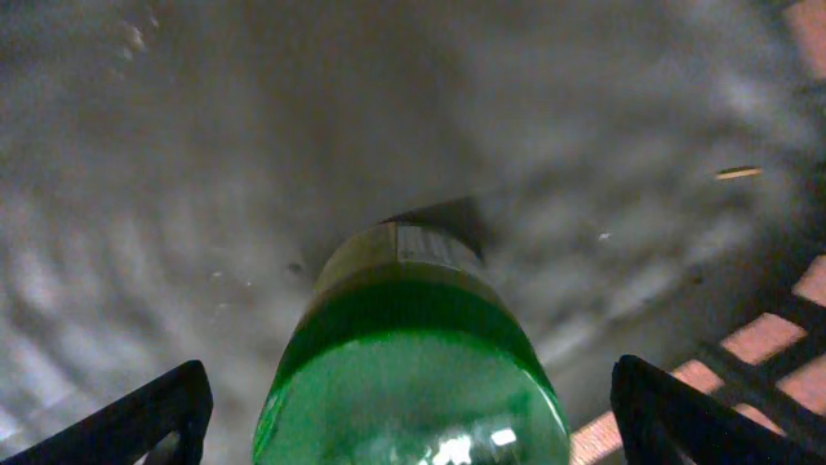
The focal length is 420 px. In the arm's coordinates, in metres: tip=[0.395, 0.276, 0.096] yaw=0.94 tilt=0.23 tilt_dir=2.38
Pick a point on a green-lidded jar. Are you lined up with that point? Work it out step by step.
Green-lidded jar: pixel (411, 385)
Going straight down, the gripper lands at: (409, 381)
Gap right in the picture ≈ 0.000 m
Gap up in the picture ≈ 0.010 m
Picture right, in the arm's axes = (cos(yaw), sin(yaw)) = (cos(0.94), sin(0.94)) = (0.590, 0.808)
Picture up, in the arm's axes = (-sin(yaw), cos(yaw)) = (-0.808, 0.590)
Move = gap right * picture right + gap up * picture up = 0.000 * (0.590, 0.808) + 0.010 * (-0.808, 0.590) = (-0.008, 0.006) m
New position = tip + move = (0.395, 0.276) + (-0.008, 0.006) = (0.387, 0.282) m
Length of the move = sqrt((-0.008)^2 + 0.006^2) = 0.010 m
Lined up (within 0.02 m)? 0.010 < 0.02, so yes
